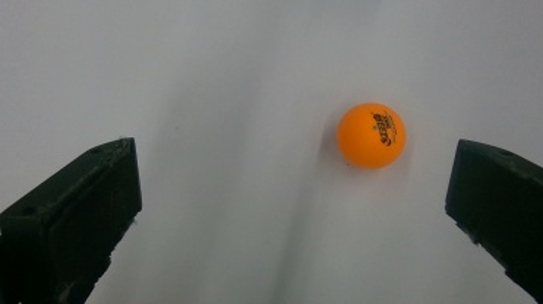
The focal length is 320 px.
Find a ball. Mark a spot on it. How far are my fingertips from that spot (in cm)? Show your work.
Where the fingertips would meet: at (292, 149), depth ≈ 11.4 cm
Ball: at (372, 135), depth ≈ 17.7 cm
Forward = object depth − fingertip depth = 17.7 − 11.4 = 6.3 cm
Right of the fingertips ≈ 5.0 cm
Down from the fingertips ≈ -0.4 cm
Distance = √(forward² + right² + down²) = √(6.3² + 5.0² + (-0.4)²) = 8.1 cm
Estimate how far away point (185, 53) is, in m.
0.26
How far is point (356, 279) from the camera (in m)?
0.20
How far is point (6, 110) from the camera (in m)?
0.28
